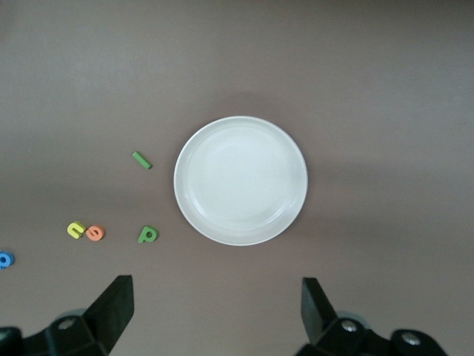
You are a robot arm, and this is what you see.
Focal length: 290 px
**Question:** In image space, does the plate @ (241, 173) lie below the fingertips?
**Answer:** No.

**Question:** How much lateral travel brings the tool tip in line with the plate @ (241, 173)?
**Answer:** 0.7 inches to the right.

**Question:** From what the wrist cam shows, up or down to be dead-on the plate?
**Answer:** Up.

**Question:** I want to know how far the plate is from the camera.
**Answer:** 17.5 inches.

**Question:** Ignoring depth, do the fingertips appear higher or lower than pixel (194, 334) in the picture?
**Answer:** Higher.

